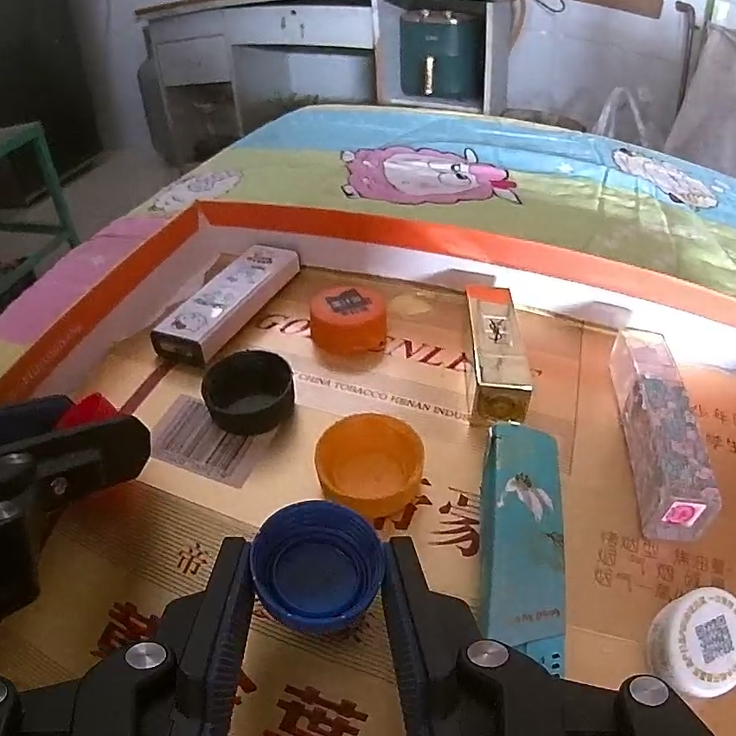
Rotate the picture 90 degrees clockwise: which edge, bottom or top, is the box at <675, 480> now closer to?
bottom
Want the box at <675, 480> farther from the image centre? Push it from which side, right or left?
left
